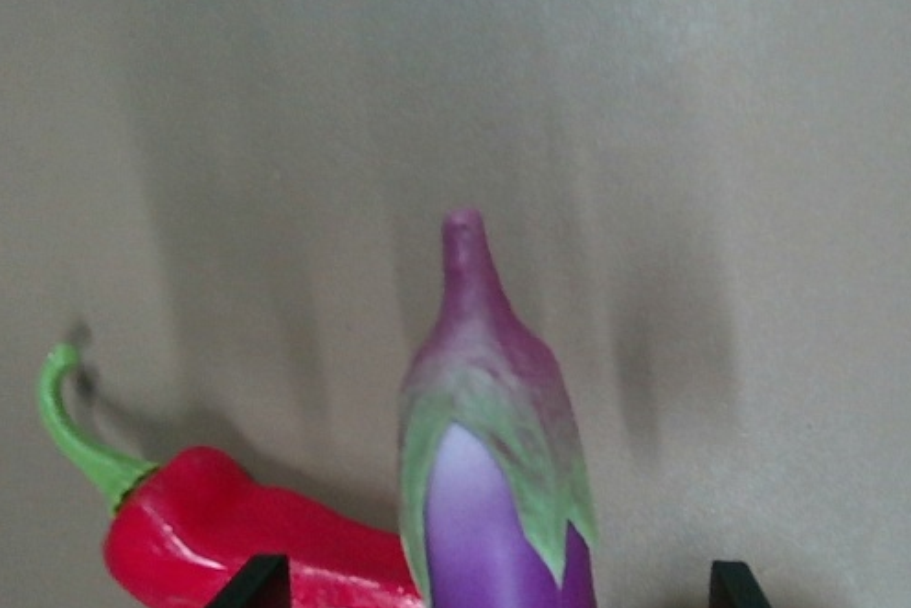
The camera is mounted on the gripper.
If the camera turned away from the red chili @ (195, 518) by mistake, from which edge of the view would the red chili @ (195, 518) leave, right or left?
A: left
B: right
A
With pixel x growing to the right, is the gripper's x-coordinate larger or smaller than the red chili @ (195, 518)'s in the camera image?
A: larger
B: smaller
A
